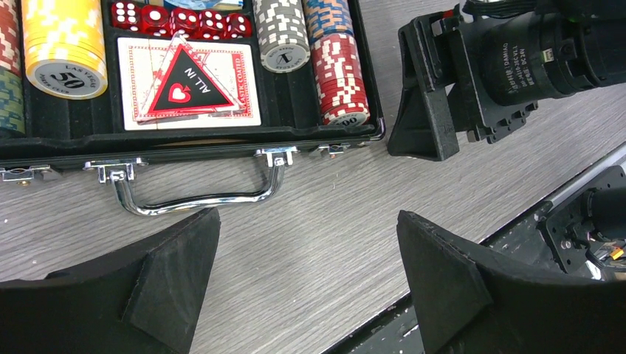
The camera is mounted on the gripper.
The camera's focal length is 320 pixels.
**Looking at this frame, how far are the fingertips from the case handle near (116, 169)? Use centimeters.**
The case handle near (116, 169) sits 13 cm from the gripper's fingertips.

